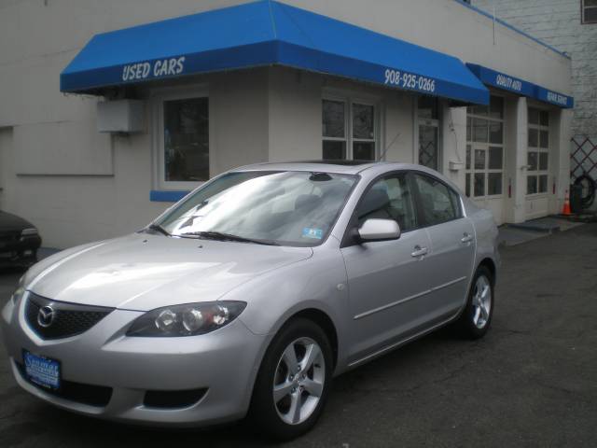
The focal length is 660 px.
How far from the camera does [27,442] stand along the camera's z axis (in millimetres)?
3775

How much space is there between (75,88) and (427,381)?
725 cm

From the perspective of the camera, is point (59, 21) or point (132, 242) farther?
point (59, 21)

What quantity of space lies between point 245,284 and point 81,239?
841 centimetres

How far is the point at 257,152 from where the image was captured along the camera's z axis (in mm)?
8945

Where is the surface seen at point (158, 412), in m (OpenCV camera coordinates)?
(-0.71, 0.95, 3.34)

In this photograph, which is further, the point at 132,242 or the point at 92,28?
the point at 92,28

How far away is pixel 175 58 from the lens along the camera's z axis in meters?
8.53

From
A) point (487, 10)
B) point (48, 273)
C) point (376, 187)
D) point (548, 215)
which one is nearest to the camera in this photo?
point (48, 273)

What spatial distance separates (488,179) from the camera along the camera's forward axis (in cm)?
1597

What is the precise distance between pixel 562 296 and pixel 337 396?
4.74 meters

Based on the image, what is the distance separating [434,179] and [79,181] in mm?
7447

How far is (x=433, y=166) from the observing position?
43.6 ft

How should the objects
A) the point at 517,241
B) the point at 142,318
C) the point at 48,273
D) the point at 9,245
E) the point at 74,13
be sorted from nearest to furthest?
the point at 142,318
the point at 48,273
the point at 9,245
the point at 74,13
the point at 517,241

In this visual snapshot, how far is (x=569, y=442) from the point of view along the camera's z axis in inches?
153

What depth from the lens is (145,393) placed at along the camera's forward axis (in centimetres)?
335

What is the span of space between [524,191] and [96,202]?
11.1 metres

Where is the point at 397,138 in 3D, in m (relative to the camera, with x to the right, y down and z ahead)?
(1.79, -1.54, 11.81)

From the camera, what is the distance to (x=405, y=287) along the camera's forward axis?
479 cm

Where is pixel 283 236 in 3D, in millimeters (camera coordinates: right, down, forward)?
(-102, 83, 4352)

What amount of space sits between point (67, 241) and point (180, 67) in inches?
181

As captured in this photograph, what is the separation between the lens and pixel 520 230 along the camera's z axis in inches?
619

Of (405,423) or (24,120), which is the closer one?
(405,423)
